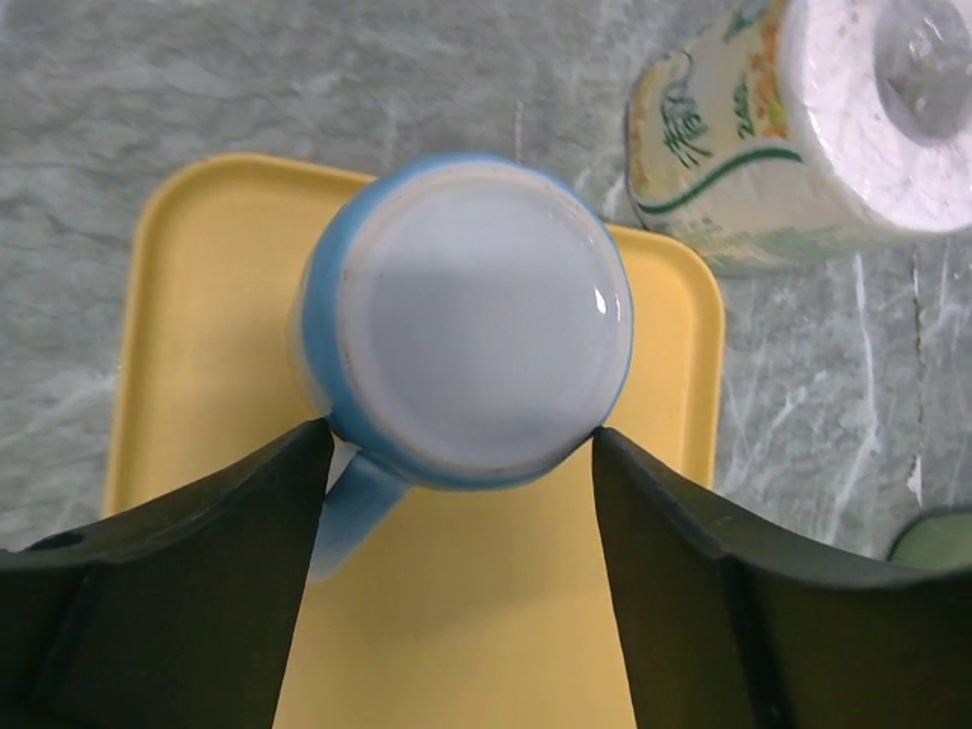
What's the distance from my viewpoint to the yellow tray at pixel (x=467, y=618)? 22.5 centimetres
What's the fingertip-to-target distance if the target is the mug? 3.5 centimetres
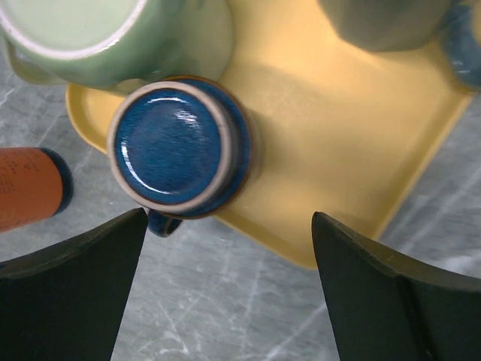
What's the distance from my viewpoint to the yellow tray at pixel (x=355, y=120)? 17.2 centimetres
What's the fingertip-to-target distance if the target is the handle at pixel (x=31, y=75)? 14.8 centimetres
